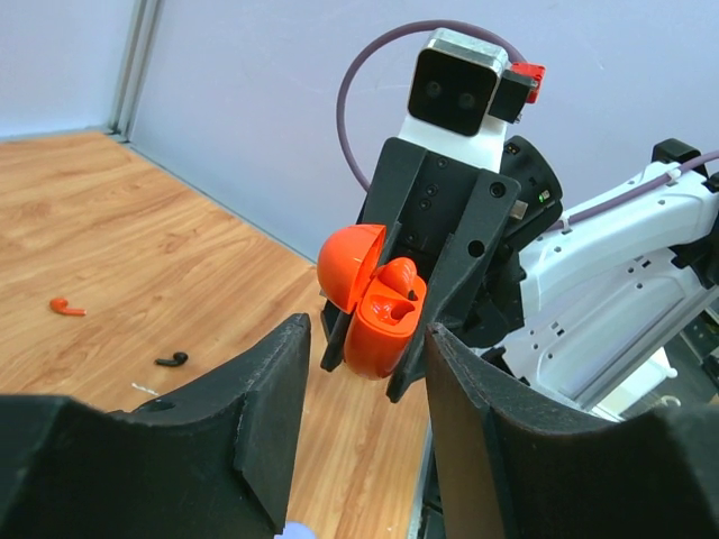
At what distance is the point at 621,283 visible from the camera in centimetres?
42.9

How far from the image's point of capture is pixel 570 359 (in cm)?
45.3

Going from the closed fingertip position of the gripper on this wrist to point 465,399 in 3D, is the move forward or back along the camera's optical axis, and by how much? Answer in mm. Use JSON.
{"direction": "back", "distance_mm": 67}

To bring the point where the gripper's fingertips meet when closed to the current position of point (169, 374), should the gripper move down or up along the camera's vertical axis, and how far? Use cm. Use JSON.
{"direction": "down", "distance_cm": 8.5}

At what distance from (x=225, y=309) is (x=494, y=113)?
436mm

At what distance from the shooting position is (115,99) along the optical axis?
802 millimetres

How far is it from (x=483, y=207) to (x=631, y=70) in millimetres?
569

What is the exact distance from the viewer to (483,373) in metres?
0.096

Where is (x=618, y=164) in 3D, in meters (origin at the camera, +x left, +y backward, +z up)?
(-0.383, -0.660, 0.166)

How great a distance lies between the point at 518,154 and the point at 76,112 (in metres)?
0.774

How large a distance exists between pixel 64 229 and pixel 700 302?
0.716 meters

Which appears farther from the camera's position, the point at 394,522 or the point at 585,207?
the point at 394,522

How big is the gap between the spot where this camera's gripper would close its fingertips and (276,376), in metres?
0.054

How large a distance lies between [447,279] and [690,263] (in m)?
0.334

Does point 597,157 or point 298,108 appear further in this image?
point 298,108

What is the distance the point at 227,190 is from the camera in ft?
2.791

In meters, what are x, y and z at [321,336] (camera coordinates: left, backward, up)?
(0.062, -0.615, -0.088)

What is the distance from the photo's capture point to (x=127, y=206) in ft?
2.083

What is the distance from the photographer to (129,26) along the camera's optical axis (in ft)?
2.423

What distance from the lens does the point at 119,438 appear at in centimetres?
4.3

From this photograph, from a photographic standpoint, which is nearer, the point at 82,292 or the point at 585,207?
the point at 585,207

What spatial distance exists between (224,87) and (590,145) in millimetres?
617

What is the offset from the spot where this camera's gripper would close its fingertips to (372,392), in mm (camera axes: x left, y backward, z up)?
(-9, -426, -137)

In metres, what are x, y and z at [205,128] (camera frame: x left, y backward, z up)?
(0.300, -0.811, 0.269)

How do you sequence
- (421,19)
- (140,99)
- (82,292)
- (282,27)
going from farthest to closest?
(140,99)
(282,27)
(421,19)
(82,292)

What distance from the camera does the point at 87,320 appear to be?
1.476 feet

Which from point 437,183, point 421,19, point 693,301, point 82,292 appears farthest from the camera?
point 421,19
